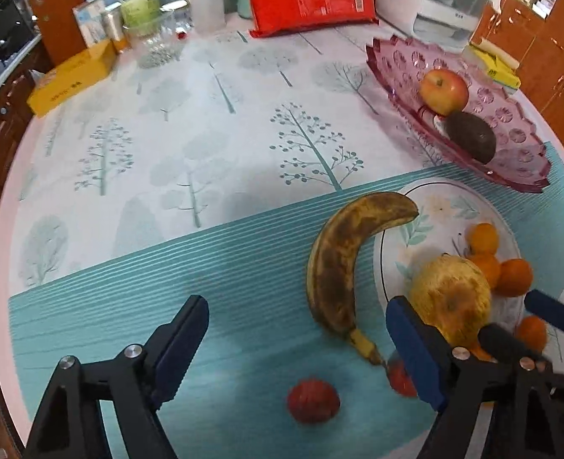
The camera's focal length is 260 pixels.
Depth reading at the point at column 121, row 294?
Answer: 18.4 cm.
Please report the distance between the lens and the point at column 475, row 199.
Answer: It's roughly 23.3 cm from the lens.
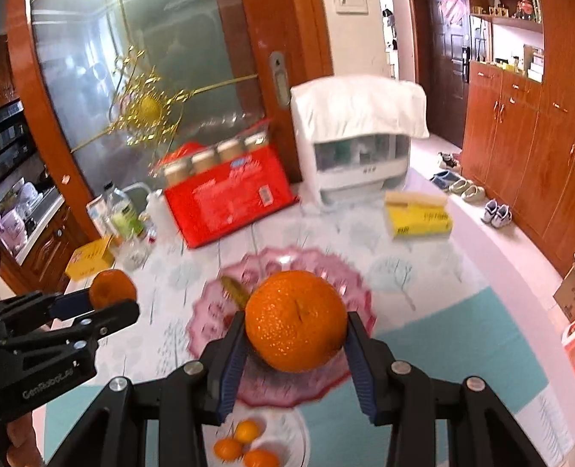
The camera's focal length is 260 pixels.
Depth reading at the point at column 118, row 279?
Answer: 15.8 cm.
Please report the distance between the lens and the point at column 269, row 137.
Answer: It's roughly 60.0 cm from the lens.
